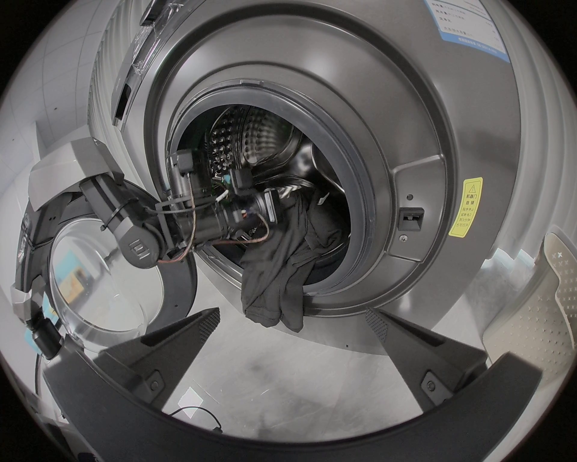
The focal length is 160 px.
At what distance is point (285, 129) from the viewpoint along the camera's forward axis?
38.0cm

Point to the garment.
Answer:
(276, 270)

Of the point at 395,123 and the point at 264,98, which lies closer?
the point at 395,123

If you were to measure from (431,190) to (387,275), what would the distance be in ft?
0.358

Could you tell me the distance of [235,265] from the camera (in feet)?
1.070

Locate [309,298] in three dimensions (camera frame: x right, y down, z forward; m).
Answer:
(0.039, 0.125, 0.275)

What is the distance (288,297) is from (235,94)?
293 mm

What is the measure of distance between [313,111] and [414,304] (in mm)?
251

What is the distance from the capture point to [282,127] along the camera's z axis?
15.01 inches

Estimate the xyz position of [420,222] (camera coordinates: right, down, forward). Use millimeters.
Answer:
(115, -8, 111)

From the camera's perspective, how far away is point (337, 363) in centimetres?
37.1

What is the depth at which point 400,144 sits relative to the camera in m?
0.088

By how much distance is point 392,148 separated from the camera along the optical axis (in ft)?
0.304

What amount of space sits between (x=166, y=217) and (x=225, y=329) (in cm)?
59.1

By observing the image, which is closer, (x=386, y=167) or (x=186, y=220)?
(x=386, y=167)

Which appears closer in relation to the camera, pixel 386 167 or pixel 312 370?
pixel 386 167

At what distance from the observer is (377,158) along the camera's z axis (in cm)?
10.3

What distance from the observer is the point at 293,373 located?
0.377 m
